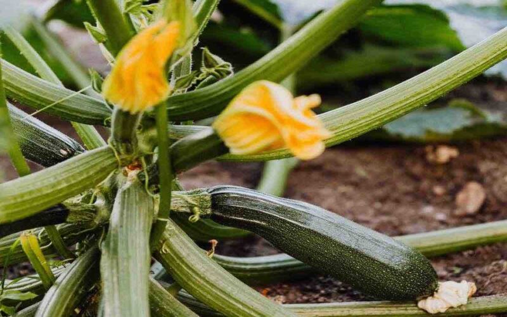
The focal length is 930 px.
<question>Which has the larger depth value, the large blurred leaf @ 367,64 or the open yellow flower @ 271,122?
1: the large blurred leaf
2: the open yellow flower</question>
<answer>1: the large blurred leaf</answer>
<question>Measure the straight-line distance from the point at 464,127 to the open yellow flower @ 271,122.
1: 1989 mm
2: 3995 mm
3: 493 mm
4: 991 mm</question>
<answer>3: 493 mm</answer>
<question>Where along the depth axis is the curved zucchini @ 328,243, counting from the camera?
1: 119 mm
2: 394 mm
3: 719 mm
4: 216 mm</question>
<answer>3: 719 mm</answer>
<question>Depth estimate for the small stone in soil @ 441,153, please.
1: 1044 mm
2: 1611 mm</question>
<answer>1: 1044 mm</answer>
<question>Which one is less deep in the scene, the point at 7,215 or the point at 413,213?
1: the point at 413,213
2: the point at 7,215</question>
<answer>2: the point at 7,215</answer>
